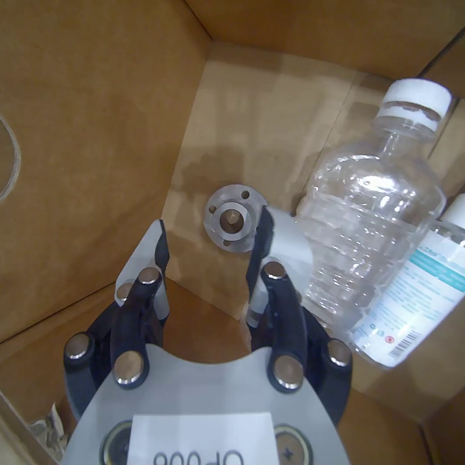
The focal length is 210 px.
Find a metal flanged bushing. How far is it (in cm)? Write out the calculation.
Position in the image: (231, 213)
Opposite edges: (221, 247), (243, 184)
Span in the image = sqrt((243 - 221)^2 + (247 - 184)^2) = 67 px
Physical span: about 5.5 cm
Depth = focal length * physical span / span in the image = 210 * 5.5 / 67 = 17.2 cm
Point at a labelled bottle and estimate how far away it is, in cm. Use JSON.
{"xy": [402, 326], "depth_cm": 10.7}
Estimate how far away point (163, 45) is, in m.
0.13
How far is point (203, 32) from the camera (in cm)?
14.8
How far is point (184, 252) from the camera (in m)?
0.21
